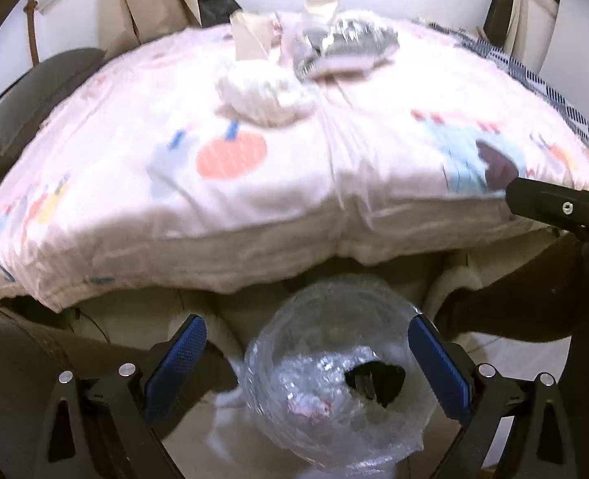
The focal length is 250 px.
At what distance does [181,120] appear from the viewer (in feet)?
0.597

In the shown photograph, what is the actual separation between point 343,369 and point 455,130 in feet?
1.293

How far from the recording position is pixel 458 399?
54 millimetres

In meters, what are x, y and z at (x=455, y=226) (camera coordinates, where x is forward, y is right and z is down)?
(0.182, 0.135, -0.012)

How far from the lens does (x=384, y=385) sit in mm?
316

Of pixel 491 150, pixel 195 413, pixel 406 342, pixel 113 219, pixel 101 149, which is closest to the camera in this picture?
pixel 113 219

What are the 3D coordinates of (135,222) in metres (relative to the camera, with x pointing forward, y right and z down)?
(0.137, -0.101, -0.011)

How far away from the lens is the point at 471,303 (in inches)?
12.57

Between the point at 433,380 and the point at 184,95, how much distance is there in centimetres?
30.3

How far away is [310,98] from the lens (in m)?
0.155

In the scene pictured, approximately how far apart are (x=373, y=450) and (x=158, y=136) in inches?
15.63

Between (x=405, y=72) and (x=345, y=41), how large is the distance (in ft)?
0.361

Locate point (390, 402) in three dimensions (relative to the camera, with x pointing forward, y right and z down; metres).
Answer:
(0.302, 0.144, 0.246)

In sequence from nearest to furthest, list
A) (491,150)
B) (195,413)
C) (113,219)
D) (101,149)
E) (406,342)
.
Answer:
(113,219) → (491,150) → (101,149) → (406,342) → (195,413)

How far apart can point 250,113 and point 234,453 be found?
532 millimetres

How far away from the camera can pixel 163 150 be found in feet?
0.519

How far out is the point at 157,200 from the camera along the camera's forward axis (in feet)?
0.439

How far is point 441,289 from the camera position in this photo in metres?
0.417

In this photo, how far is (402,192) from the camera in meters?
0.143

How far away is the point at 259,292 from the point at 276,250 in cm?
35.0

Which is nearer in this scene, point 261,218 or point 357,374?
point 261,218

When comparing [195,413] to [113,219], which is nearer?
[113,219]

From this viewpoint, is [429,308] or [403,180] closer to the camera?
[403,180]
